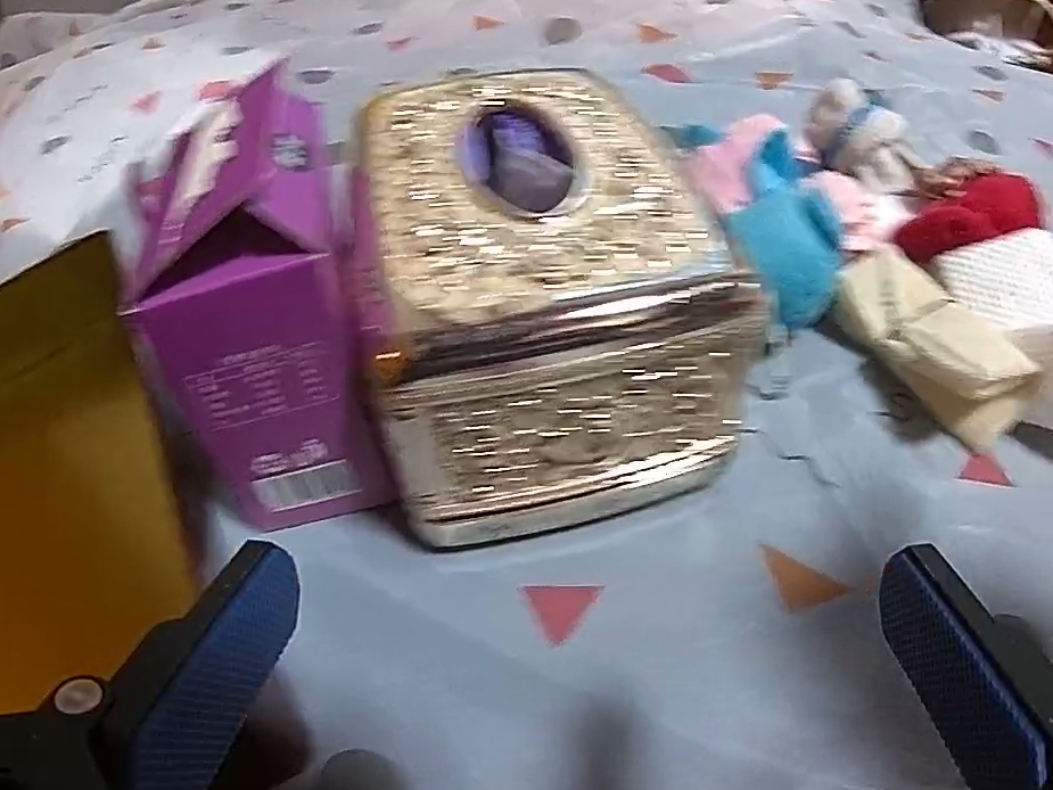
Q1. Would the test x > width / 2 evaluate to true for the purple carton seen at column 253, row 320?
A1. no

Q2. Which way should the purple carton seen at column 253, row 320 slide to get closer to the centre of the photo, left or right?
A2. right

